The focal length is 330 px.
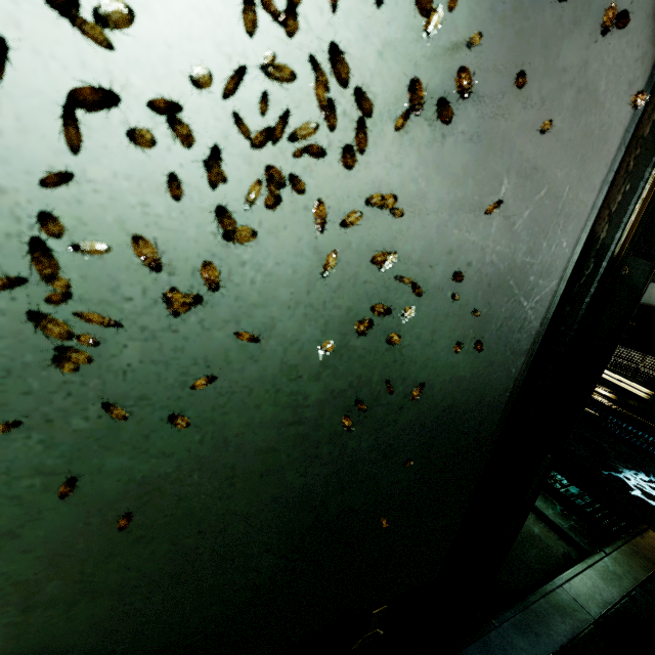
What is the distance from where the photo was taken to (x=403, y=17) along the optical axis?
1.43 feet

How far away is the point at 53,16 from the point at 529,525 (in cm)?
425

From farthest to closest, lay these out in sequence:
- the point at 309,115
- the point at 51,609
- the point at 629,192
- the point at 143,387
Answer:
the point at 629,192 → the point at 51,609 → the point at 143,387 → the point at 309,115

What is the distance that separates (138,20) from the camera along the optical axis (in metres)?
0.33

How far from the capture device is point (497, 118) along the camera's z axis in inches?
22.1

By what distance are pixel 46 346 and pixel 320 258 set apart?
37 cm

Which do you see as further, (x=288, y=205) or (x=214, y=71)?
(x=288, y=205)

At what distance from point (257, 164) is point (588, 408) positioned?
28.3 feet

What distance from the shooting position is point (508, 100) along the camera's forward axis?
56 cm

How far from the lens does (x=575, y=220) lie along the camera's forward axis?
2.50 feet

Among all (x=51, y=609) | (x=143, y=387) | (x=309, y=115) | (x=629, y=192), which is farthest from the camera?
(x=629, y=192)

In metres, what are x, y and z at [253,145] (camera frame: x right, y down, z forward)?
(-0.07, -0.17, 0.31)

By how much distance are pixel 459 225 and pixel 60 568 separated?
2.87ft

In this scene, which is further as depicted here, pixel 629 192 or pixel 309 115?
pixel 629 192

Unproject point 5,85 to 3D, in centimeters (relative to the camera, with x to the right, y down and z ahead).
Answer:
(-30, -22, 30)

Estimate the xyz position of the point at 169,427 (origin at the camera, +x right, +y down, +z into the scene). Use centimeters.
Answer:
(-24, 15, 50)

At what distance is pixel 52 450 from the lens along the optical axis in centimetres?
44

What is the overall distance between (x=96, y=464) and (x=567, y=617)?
329 cm

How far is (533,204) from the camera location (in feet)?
2.23

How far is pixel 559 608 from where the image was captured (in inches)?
92.6

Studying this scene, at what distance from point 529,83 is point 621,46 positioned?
10.0 inches

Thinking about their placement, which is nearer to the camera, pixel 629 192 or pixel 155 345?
pixel 155 345

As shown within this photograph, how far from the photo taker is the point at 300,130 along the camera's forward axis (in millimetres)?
327
